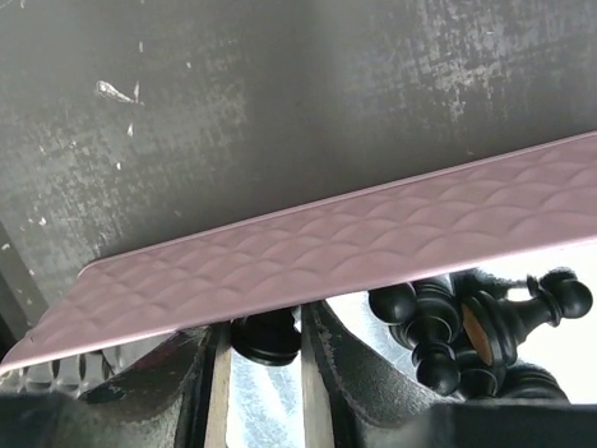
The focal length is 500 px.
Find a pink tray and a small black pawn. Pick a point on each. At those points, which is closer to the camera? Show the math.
Pink tray: at (595, 186), depth ~ 10.1 cm
Small black pawn: at (495, 324), depth ~ 13.4 cm
Compare the depths: 10.1 < 13.4
Closer to the camera: pink tray
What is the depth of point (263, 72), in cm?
13.0
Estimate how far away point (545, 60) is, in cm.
12.2
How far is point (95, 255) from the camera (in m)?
0.158
